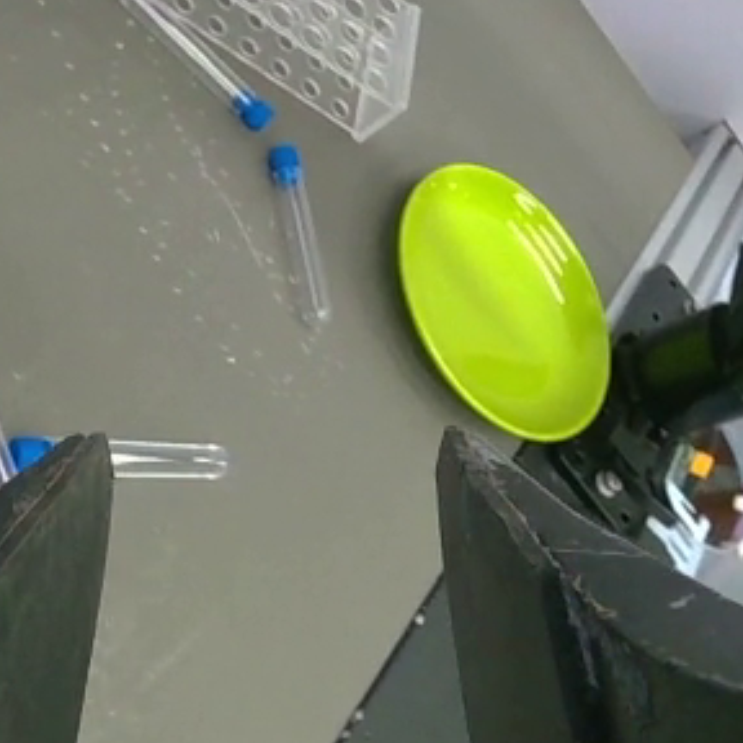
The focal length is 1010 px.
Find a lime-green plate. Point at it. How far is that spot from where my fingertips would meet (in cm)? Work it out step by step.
Where the fingertips would meet: pixel (269, 459), depth: about 14.9 cm
Lime-green plate: pixel (494, 274), depth: about 53.7 cm
Forward = object depth - fingertip depth = 53.7 - 14.9 = 38.8 cm
Right of the fingertips: about 12.2 cm
Down from the fingertips: about -4.8 cm
Total distance = sqrt(forward^2 + right^2 + down^2) = sqrt(38.8^2 + 12.2^2 + (-4.8)^2) = 41.0 cm
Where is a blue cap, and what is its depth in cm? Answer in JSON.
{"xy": [282, 161], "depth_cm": 46.6}
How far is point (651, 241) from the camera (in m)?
0.658
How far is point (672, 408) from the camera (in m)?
0.544
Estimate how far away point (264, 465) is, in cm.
41.1
